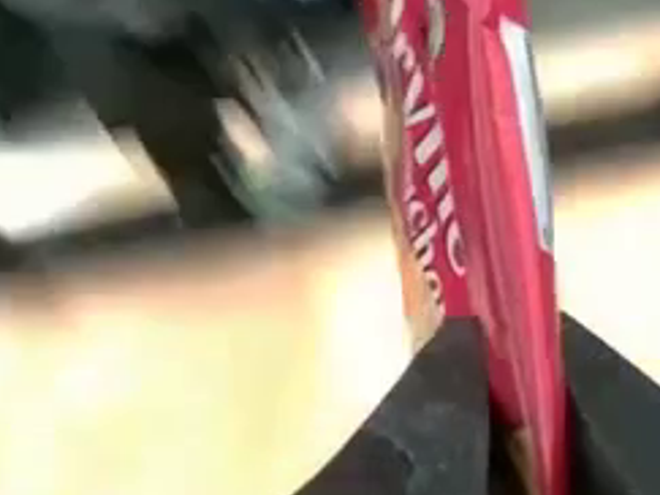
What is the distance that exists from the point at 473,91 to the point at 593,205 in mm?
502

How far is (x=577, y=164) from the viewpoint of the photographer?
23.50 inches

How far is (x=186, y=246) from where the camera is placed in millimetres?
662

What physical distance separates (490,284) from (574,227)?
487 mm

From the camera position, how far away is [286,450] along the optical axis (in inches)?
18.58

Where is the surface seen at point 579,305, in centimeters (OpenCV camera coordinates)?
(14.5, 3.4, 49.7)

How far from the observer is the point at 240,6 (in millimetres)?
327

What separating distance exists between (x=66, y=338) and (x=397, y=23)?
1.799 ft

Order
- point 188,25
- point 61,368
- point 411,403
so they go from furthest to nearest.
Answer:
point 61,368, point 188,25, point 411,403

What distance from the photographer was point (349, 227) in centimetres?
62.9

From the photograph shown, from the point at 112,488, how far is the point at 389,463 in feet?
1.479

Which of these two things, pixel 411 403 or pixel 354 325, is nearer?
pixel 411 403

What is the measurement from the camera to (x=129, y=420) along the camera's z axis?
1.742 feet

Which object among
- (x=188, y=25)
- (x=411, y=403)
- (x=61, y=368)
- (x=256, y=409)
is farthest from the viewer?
(x=61, y=368)

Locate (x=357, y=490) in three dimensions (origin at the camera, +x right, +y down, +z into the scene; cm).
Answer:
(0.2, 1.7, 6.4)

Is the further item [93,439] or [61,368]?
[61,368]

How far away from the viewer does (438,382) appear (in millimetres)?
84

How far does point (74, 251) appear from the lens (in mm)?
688

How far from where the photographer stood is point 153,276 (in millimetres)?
654

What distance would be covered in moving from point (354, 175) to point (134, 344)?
0.660 ft

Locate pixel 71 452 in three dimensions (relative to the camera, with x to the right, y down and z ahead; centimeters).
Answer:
(-14.6, 11.6, 52.1)
